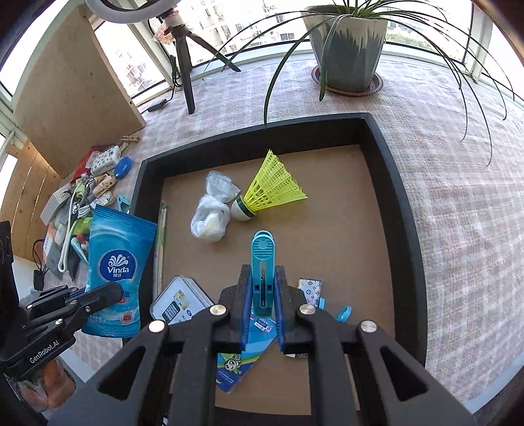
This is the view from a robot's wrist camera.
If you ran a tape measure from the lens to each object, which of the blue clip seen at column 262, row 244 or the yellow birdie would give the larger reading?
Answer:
the yellow birdie
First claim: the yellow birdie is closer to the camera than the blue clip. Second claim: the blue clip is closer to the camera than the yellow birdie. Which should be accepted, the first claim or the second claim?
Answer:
the second claim
